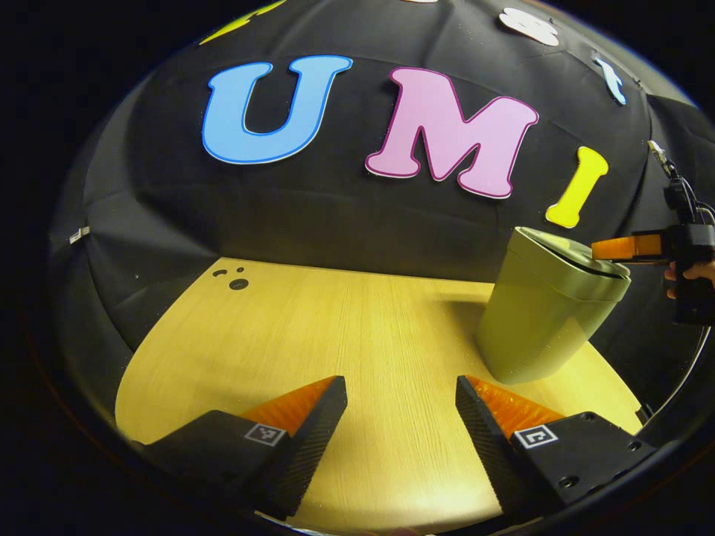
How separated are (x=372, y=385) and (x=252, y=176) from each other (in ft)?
1.731

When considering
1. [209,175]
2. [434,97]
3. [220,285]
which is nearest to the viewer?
[434,97]

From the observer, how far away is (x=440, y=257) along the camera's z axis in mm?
601

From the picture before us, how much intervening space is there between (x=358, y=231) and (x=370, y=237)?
34mm

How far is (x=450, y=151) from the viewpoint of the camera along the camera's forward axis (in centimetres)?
41.1

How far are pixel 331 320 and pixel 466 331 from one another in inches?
11.79

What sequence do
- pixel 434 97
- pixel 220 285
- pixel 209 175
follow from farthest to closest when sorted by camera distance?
pixel 220 285
pixel 209 175
pixel 434 97

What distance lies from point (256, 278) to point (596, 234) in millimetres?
1083

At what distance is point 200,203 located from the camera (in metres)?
0.492

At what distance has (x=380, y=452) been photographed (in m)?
0.228

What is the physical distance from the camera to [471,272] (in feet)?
2.054

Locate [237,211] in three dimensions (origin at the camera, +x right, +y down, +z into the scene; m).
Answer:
(-0.299, -0.155, 0.521)

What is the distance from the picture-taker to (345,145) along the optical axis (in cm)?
42.3

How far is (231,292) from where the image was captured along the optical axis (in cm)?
54.1

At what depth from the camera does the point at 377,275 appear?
2.231 ft

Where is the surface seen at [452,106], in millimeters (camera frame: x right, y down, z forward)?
(170, -376, 347)

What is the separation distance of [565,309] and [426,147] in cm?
41.9

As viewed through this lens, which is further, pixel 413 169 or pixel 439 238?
pixel 439 238

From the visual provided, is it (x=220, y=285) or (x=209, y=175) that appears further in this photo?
(x=220, y=285)

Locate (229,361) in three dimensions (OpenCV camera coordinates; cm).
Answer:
(-24.0, 18.4, 35.6)

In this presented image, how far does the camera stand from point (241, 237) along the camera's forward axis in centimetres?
57.5

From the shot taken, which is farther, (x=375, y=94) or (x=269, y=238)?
(x=269, y=238)

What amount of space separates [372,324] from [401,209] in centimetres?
29.4
